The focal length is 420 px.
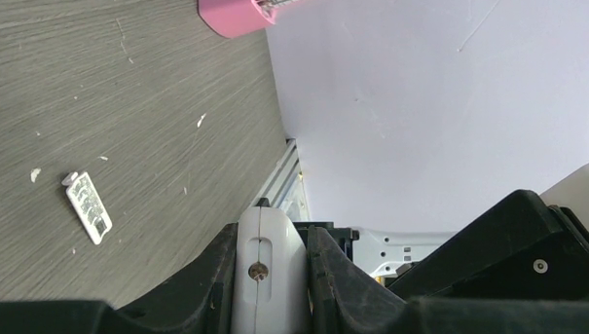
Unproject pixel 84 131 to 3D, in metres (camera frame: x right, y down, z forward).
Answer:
(-0.160, -0.027, 0.313)

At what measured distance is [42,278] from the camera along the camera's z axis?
0.884 feet

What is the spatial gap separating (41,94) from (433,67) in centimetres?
59.8

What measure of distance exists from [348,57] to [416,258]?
37.4cm

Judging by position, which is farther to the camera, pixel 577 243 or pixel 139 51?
pixel 139 51

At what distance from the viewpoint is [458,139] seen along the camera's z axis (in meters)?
0.751

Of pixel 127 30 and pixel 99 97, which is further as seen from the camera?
pixel 127 30

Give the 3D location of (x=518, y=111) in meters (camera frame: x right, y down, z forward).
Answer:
(0.370, -0.091, 0.708)

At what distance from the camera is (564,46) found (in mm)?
653

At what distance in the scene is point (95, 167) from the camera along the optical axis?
0.322m

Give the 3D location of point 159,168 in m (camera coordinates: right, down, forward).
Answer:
(-0.131, 0.002, 0.402)

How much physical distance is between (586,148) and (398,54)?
0.348m

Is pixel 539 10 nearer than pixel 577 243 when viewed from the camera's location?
No

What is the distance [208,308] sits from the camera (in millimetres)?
77

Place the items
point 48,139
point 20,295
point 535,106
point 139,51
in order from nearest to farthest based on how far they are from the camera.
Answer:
point 20,295 < point 48,139 < point 139,51 < point 535,106

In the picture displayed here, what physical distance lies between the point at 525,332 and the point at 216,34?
544 mm

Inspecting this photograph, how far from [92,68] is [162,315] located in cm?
30.7

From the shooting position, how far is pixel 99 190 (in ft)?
1.061

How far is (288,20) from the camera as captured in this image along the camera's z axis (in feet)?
2.361

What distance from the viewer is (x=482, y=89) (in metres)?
0.706

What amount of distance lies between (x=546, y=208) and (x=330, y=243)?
0.370 feet

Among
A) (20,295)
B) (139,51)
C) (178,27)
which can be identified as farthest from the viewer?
(178,27)

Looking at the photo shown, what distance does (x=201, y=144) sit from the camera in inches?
18.98
